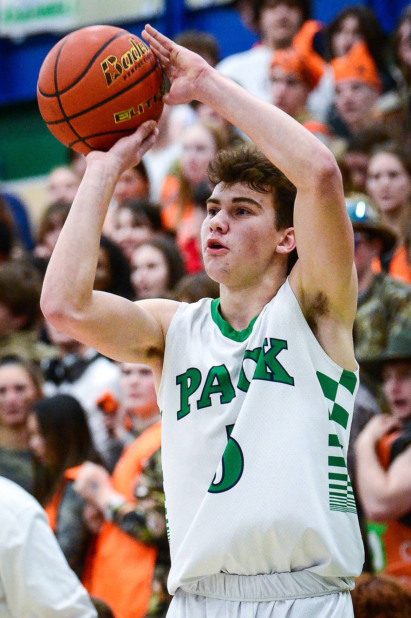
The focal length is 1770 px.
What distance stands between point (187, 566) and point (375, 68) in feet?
37.2

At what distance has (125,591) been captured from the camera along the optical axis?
9312 mm

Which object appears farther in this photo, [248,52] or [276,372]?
[248,52]

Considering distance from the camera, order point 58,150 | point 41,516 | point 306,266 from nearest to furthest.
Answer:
point 306,266 < point 41,516 < point 58,150

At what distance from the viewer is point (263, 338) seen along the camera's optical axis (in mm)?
5926

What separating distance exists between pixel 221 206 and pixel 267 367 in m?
0.71

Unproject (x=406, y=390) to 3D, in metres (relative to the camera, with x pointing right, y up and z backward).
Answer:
(1.09, -0.44, -9.58)

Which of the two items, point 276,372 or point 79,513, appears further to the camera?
point 79,513

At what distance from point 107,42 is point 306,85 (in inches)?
394

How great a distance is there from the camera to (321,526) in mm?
5516

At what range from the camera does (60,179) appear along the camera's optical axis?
17.9 metres

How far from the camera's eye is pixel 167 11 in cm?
2337

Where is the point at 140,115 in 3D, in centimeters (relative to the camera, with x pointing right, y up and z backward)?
(-24, 70, -639)

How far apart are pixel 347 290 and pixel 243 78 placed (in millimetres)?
12092

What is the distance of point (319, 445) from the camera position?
5.68 metres

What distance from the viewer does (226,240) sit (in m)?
6.01

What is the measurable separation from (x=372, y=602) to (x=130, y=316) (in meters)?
2.20

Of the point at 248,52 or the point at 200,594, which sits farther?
the point at 248,52

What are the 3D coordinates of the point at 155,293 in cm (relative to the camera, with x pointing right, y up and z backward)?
(-36, 11, -1287)

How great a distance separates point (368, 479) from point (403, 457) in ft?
0.75

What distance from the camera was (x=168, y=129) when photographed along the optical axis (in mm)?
18312

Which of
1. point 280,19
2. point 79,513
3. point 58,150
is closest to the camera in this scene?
point 79,513

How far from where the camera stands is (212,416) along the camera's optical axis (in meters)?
5.87
